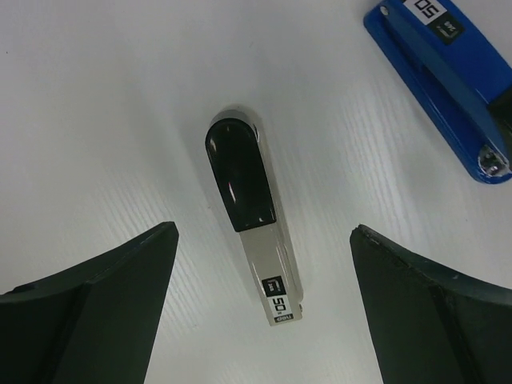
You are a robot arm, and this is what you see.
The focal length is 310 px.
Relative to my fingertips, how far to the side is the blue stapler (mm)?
104 millimetres right
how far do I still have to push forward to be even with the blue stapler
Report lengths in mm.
about 81 millimetres
